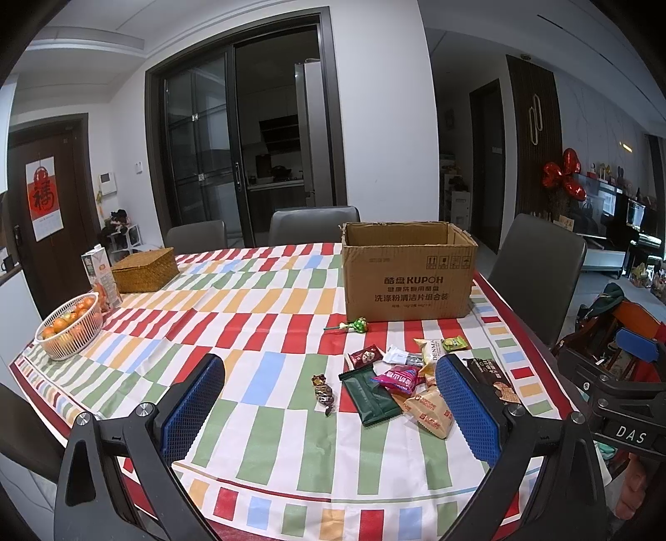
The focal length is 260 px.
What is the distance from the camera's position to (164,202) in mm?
1748

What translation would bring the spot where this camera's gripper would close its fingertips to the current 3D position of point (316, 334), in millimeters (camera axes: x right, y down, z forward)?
(-23, 55, 310)

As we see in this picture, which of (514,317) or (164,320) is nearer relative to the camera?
(514,317)

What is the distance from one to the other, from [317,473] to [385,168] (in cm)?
153.8

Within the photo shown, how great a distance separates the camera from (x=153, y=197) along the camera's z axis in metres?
1.65

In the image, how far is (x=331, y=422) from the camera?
0.28 meters

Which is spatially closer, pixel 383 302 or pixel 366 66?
pixel 383 302

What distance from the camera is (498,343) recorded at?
360 millimetres

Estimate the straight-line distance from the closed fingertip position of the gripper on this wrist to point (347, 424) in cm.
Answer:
20.0

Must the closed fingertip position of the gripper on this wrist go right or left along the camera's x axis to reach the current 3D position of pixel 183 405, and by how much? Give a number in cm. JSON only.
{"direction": "left", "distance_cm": 5.0}

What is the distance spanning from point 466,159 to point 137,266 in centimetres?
399.4

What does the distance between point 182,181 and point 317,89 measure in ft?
4.10

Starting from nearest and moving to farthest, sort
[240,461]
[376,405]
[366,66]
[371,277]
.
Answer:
1. [240,461]
2. [376,405]
3. [371,277]
4. [366,66]

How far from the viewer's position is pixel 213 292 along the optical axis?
62.0 cm

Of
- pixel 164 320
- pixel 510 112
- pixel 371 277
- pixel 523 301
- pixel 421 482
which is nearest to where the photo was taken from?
pixel 421 482

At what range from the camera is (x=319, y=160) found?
158.8 centimetres

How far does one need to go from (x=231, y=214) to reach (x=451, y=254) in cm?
177.0

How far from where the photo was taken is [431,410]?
24.9cm

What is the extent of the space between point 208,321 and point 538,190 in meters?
2.92

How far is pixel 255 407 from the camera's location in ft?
1.00

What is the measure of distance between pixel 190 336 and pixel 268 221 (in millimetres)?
3428

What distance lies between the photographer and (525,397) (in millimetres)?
252

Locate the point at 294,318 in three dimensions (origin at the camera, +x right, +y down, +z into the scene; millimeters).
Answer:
(-70, 69, 490)

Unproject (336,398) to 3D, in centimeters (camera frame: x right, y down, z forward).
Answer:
(0.8, 15.2, 31.5)

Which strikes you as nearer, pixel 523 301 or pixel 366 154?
pixel 523 301

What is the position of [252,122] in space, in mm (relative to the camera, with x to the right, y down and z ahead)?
(-1156, -2402, 3150)

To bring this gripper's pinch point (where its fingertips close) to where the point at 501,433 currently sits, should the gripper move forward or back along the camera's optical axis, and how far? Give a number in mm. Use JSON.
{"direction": "back", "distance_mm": 77}
